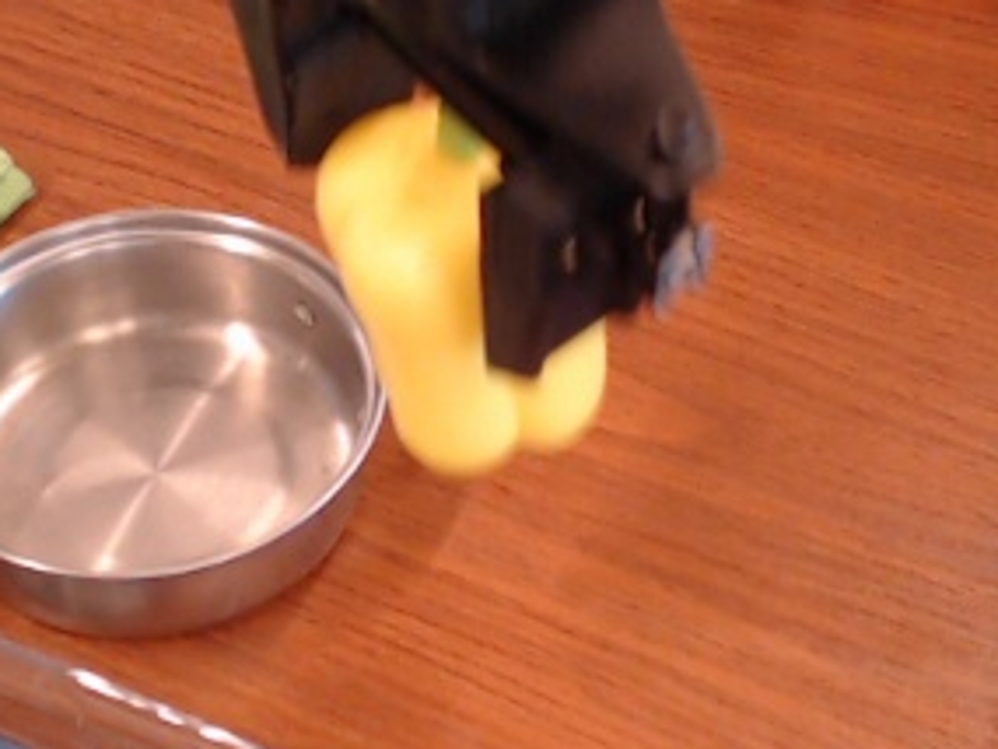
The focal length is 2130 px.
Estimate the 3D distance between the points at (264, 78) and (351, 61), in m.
0.014
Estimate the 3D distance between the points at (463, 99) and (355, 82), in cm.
4.7
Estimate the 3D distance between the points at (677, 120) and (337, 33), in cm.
8.0
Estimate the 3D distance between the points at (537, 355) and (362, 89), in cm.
6.4
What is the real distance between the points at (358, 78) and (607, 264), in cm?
7.2
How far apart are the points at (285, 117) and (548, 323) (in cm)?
6.9
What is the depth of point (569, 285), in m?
0.291
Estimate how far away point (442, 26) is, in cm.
28.3
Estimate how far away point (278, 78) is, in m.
0.337
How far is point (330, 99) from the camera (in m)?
0.347
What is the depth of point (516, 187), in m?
0.292
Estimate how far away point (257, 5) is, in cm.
32.5
